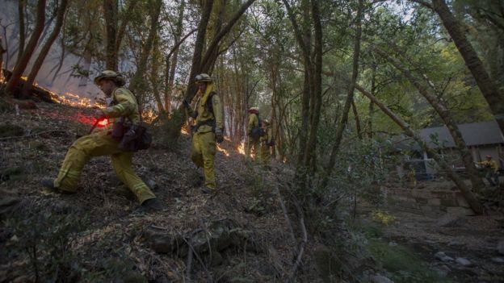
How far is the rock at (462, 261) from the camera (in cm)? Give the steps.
Endpoints: (455, 259), (471, 263)
Actual size ≈ 33.8 cm
Apparent size = sqrt((471 - 455)^2 + (263 - 259)^2) = 16 px
Focal length ≈ 290 px
Depth = focal length * actual size / apparent size = 290 * 33.8 / 16 = 612.6 cm
